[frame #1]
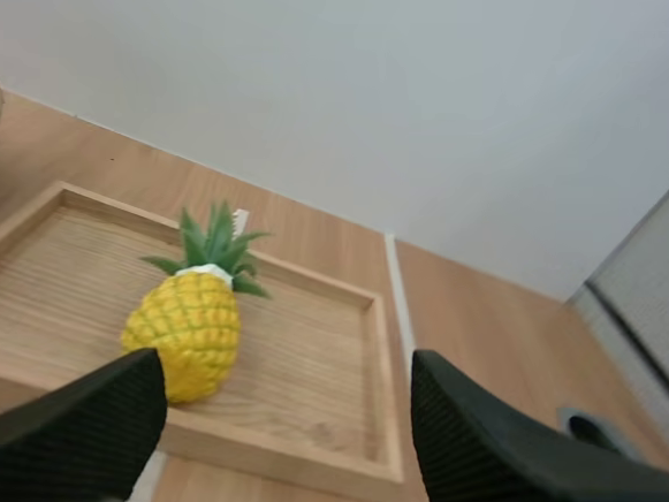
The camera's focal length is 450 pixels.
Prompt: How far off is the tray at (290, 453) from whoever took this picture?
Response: ~228 mm

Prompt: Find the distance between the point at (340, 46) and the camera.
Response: ~406 mm

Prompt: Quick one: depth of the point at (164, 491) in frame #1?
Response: ~213 mm

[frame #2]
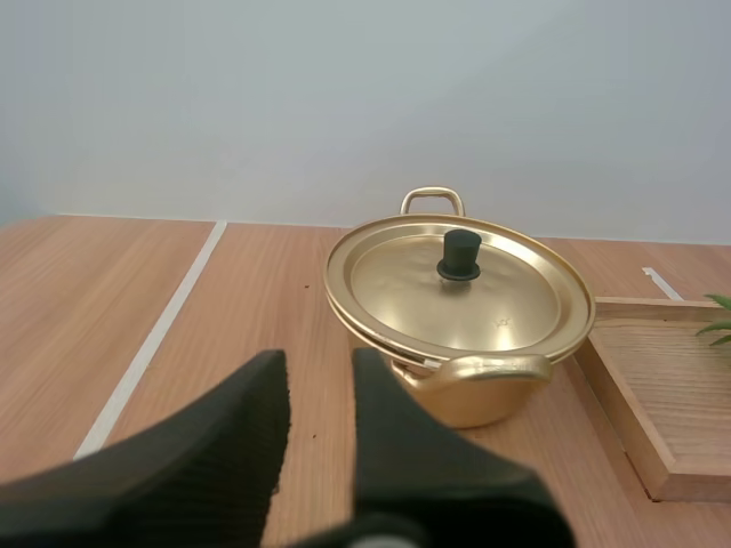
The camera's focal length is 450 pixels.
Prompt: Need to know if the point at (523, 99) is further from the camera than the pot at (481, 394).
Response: Yes

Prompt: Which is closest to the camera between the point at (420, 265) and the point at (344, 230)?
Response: The point at (420, 265)

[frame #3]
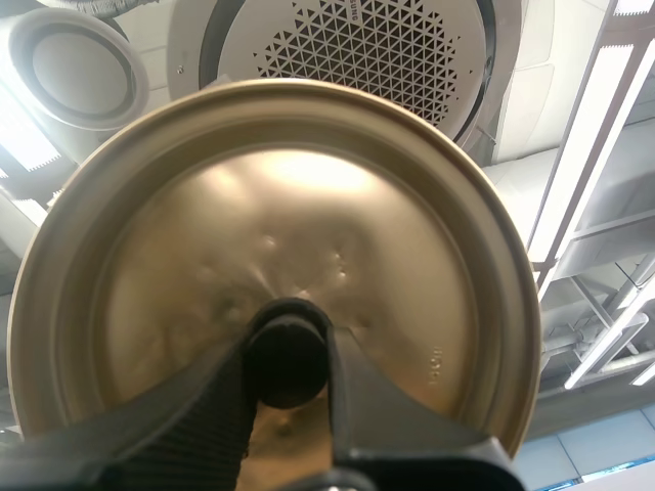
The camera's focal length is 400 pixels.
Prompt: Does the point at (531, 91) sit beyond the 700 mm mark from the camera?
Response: Yes

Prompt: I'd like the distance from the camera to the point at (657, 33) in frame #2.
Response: ~390 mm

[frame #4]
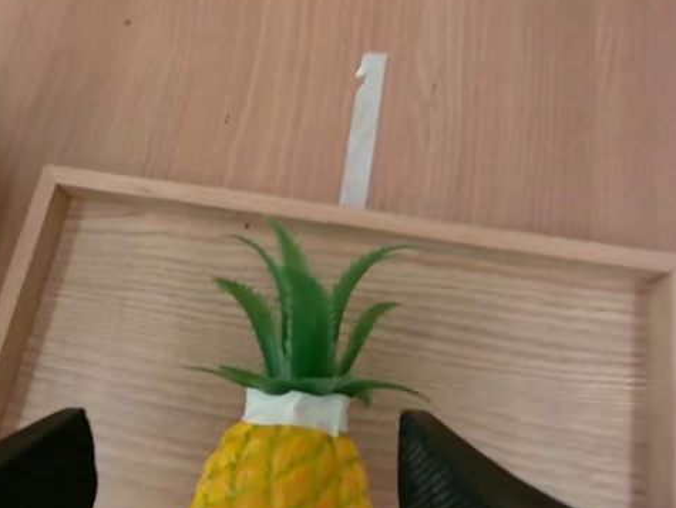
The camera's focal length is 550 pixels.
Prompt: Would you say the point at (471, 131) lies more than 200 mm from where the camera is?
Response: Yes

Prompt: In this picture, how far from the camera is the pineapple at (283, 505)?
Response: ~146 mm

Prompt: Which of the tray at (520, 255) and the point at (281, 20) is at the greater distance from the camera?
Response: The point at (281, 20)

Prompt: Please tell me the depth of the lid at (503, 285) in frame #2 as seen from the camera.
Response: ~275 mm

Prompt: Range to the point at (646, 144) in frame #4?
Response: ~258 mm

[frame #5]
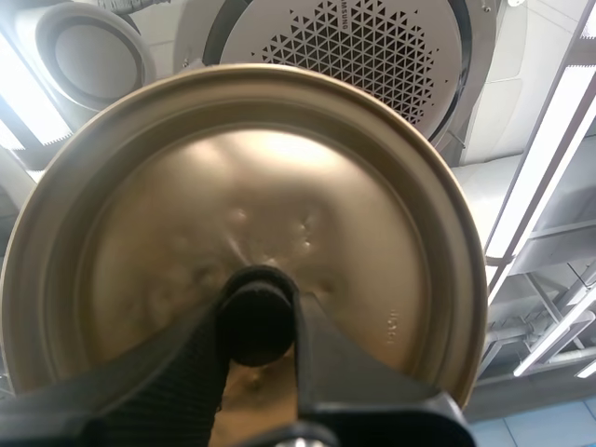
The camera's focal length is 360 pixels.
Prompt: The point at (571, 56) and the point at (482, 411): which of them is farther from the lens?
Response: The point at (482, 411)

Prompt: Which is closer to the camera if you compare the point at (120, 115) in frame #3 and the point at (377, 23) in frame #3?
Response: The point at (377, 23) in frame #3

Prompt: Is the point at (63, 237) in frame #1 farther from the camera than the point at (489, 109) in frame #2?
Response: No

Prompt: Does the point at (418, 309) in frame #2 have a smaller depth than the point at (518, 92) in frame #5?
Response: Yes

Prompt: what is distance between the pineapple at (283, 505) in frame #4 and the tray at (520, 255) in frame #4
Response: ~132 mm

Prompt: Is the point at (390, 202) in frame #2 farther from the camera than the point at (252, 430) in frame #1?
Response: Yes

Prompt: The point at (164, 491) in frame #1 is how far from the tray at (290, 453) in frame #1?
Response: ~62 mm

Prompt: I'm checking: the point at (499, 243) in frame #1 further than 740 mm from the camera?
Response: No

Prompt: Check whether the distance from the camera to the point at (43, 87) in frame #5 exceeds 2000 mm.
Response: No

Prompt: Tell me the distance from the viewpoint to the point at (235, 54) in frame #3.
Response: ~1044 mm

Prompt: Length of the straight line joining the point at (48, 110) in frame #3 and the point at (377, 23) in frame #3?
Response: ~961 mm

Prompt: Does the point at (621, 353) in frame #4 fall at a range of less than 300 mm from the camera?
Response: Yes

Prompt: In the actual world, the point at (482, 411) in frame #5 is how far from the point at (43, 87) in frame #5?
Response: ~6573 mm

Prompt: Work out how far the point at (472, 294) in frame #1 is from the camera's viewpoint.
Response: ~495 mm

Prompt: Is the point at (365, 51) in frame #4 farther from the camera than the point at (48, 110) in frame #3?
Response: No

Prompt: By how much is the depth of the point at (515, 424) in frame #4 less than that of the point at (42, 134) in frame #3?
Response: 972 mm

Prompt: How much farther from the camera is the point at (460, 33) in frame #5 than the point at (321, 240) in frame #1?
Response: 685 mm

